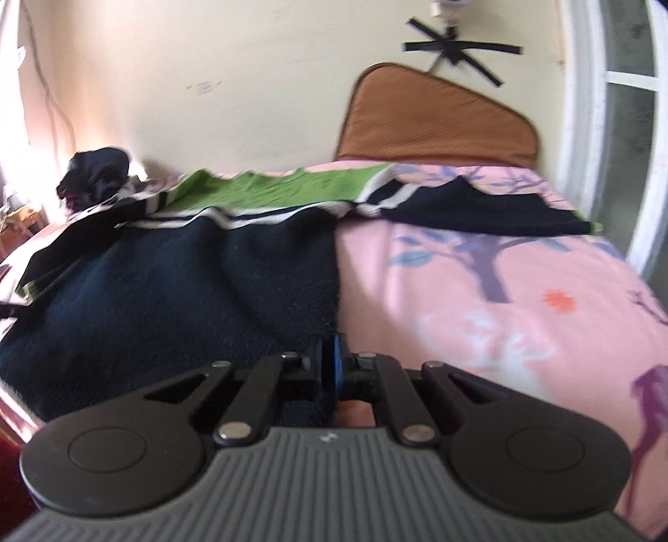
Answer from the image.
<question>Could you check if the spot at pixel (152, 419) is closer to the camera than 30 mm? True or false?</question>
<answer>False.</answer>
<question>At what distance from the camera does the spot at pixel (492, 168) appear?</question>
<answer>438 mm.</answer>
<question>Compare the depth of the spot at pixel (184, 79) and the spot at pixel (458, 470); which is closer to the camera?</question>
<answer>The spot at pixel (458, 470).</answer>
